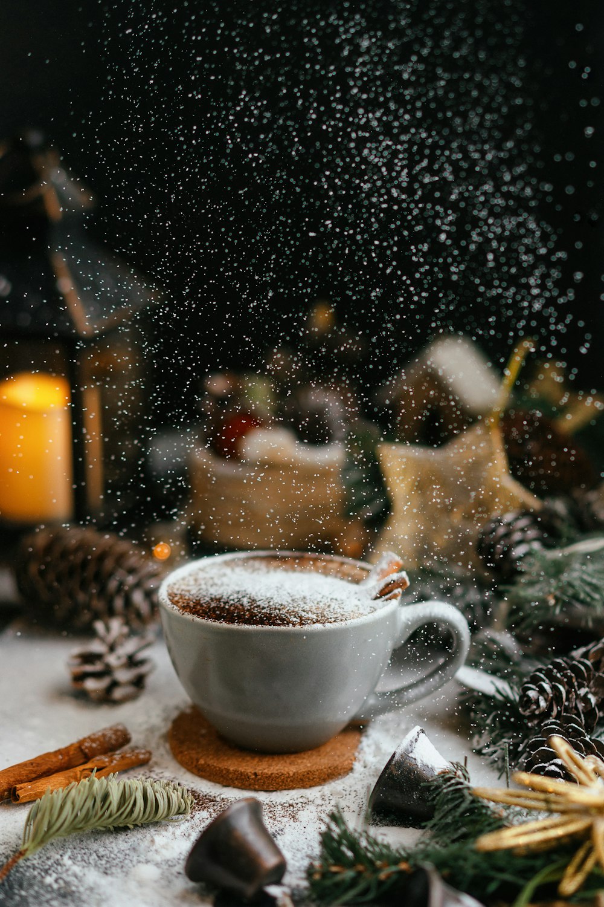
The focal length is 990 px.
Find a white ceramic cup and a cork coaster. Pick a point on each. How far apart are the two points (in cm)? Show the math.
White ceramic cup: at (301, 663), depth ≈ 40.6 cm
Cork coaster: at (257, 765), depth ≈ 42.2 cm
Gap across the image ≈ 5.1 cm
Depth gap = 42.2 - 40.6 = 1.6 cm
Distance = sqrt(gap across the image^2 + depth gap^2) = sqrt(5.1^2 + 1.6^2) = 5.3 cm
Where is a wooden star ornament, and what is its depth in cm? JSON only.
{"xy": [450, 488], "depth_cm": 54.7}
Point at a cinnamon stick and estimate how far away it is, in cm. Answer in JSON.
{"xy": [80, 773], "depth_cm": 42.0}
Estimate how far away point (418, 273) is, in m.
0.527
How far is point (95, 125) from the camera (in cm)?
47.2
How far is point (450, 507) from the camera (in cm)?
54.7
